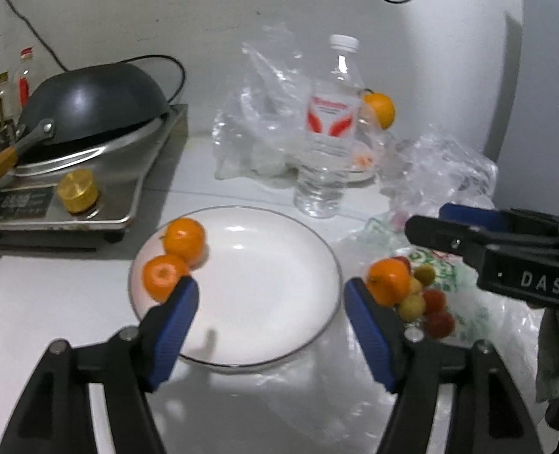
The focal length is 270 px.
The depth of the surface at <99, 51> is 0.400 meters.
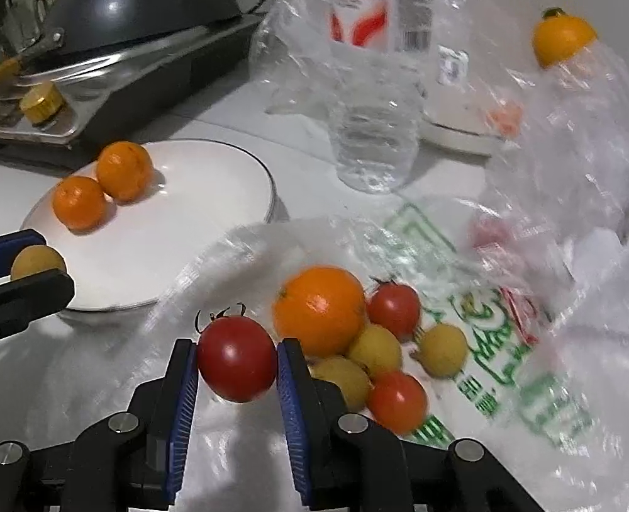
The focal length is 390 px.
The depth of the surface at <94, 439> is 0.064 meters.
